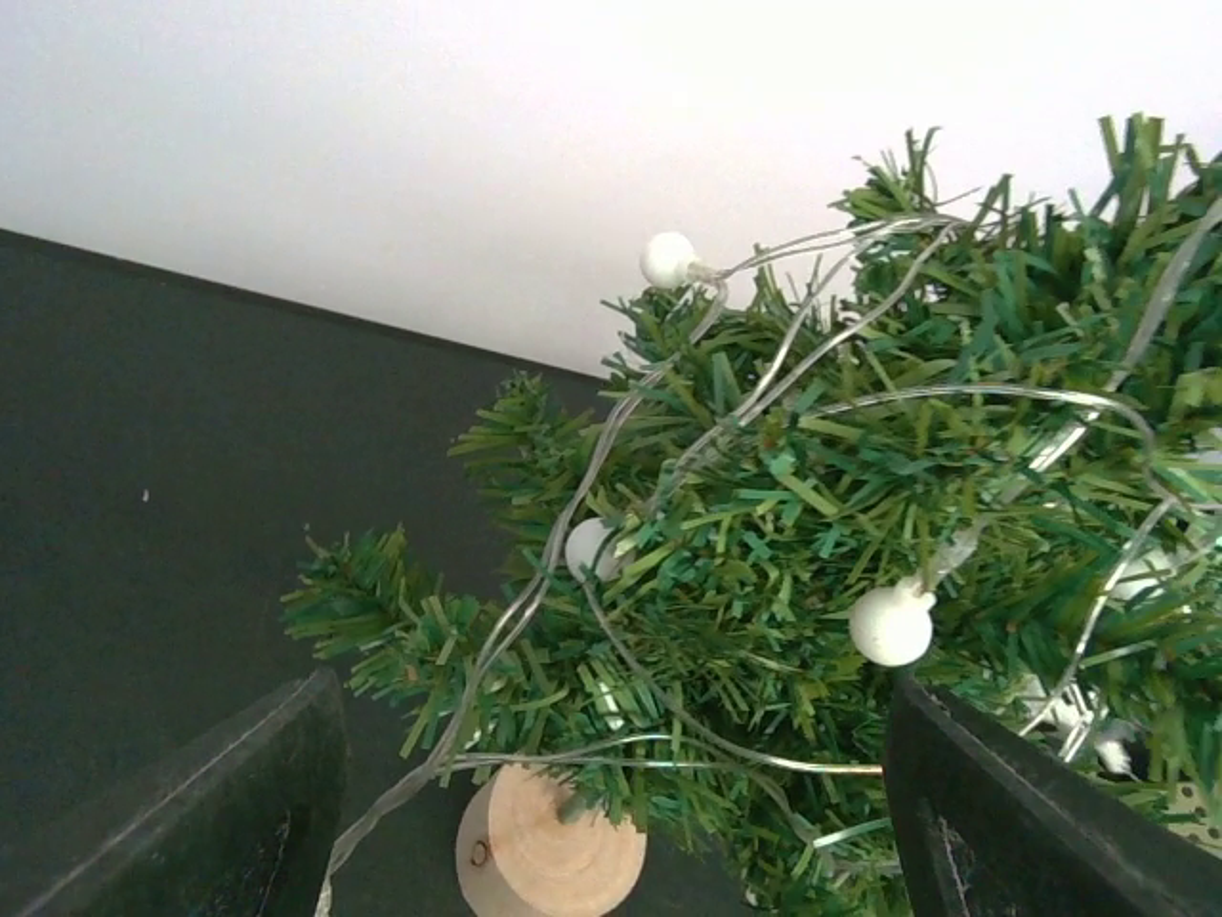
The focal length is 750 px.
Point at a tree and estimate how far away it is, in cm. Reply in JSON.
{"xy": [837, 488], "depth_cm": 12.9}
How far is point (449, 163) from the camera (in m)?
0.518
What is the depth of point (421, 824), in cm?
36.6
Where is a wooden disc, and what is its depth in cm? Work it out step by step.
Location: (527, 864)
Endpoints: (457, 841), (644, 841)
Apparent size = 644 - 457 = 187 px
Actual size ≈ 8.9 cm
Depth = focal length * actual size / apparent size = 750 * 8.9 / 187 = 35.7 cm
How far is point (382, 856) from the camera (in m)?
0.350
